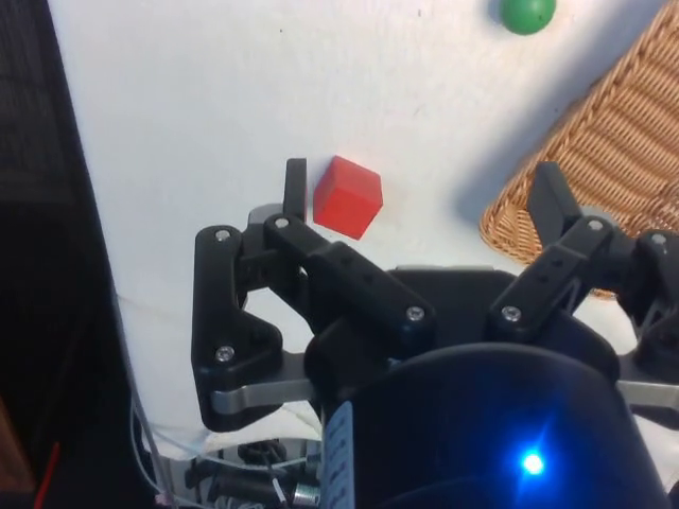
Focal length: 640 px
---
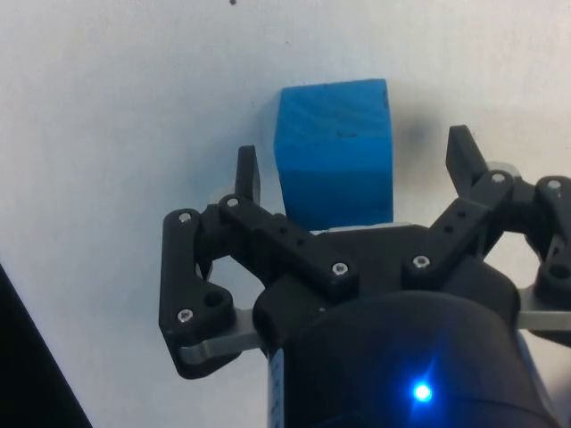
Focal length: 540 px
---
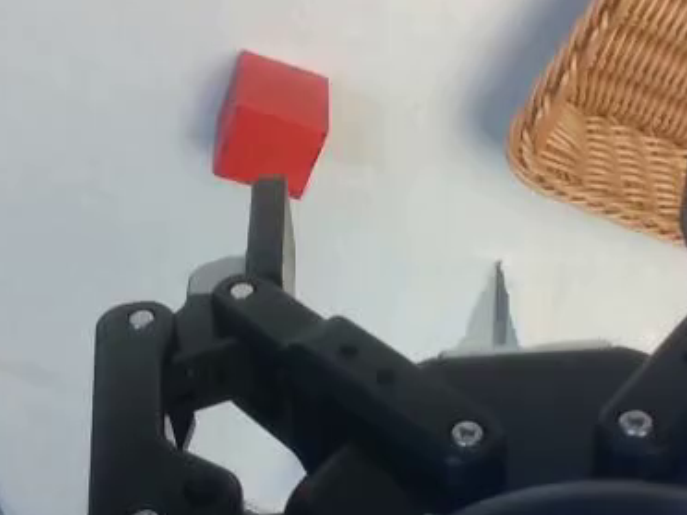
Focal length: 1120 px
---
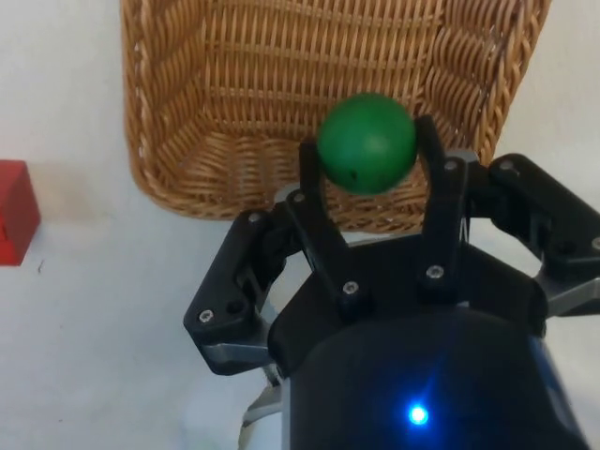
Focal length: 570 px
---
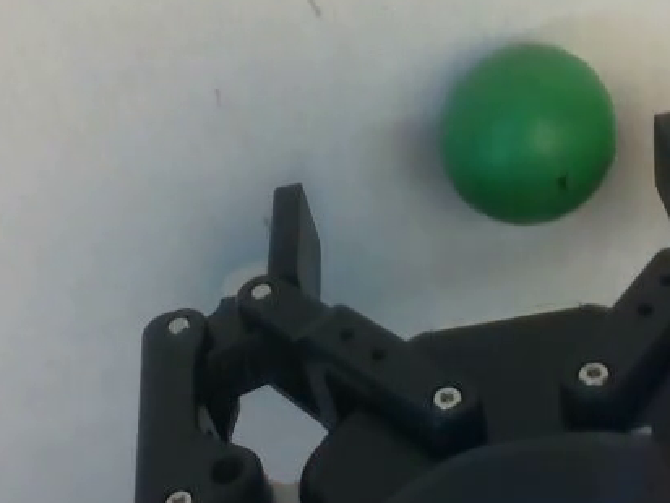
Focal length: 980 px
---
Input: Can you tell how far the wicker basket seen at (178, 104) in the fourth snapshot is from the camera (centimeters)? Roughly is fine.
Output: 31
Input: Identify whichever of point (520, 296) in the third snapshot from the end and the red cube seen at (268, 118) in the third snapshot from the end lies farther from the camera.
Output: point (520, 296) in the third snapshot from the end
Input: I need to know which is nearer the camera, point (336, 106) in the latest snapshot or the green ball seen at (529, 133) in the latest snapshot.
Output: green ball seen at (529, 133) in the latest snapshot
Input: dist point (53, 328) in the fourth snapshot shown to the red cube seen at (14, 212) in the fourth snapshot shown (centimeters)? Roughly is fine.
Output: 16
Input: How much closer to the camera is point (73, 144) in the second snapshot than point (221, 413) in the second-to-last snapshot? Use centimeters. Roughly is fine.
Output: 28
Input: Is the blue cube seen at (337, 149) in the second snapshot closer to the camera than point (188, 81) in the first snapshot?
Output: yes
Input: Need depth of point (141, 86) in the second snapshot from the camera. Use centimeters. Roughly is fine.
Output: 26
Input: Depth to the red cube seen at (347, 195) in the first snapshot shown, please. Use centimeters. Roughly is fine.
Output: 58
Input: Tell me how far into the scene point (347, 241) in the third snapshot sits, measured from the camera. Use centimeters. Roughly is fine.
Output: 69
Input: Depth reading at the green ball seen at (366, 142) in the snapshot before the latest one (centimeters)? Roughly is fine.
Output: 20
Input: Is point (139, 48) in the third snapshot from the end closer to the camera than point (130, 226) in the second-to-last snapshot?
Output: no
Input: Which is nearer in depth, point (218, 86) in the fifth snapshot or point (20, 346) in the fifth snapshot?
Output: point (218, 86) in the fifth snapshot
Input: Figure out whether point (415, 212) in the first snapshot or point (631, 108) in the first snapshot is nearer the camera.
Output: point (631, 108) in the first snapshot
